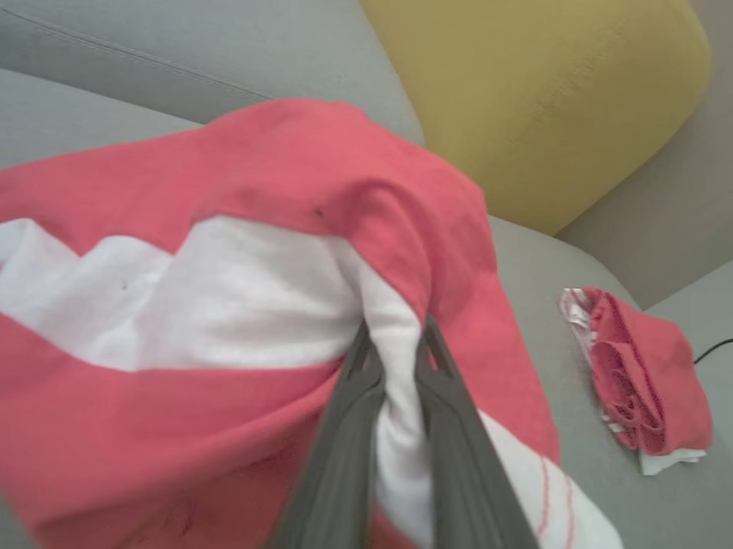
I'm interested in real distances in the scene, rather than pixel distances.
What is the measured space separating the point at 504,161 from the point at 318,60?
295 mm

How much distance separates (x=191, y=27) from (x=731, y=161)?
776 millimetres

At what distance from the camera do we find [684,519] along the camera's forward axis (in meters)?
0.28

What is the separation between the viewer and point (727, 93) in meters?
0.55

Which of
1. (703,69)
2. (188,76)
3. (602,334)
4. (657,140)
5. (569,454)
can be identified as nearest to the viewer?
(569,454)

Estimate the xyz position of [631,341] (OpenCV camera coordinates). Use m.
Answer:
(0.244, 0.062, 0.320)

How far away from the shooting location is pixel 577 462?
9.84 inches

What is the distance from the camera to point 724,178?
0.54m

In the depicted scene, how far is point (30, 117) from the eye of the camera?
8.98 inches

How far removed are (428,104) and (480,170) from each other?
18.0 cm

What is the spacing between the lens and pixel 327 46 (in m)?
0.54

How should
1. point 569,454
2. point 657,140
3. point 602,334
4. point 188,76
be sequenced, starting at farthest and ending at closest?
1. point 657,140
2. point 188,76
3. point 602,334
4. point 569,454

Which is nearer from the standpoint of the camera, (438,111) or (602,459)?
(602,459)

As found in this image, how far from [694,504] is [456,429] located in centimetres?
41.6

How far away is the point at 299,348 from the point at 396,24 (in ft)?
2.90

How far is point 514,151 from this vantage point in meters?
0.54

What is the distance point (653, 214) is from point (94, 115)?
78.1 cm

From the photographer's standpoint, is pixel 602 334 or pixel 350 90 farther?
pixel 350 90

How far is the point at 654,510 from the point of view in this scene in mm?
268

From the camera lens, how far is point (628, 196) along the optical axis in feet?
2.17

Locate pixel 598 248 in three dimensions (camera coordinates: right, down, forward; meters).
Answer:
(0.457, -0.053, 0.698)

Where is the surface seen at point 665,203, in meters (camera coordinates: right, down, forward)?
(0.524, -0.127, 0.609)

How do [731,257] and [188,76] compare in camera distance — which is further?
[731,257]
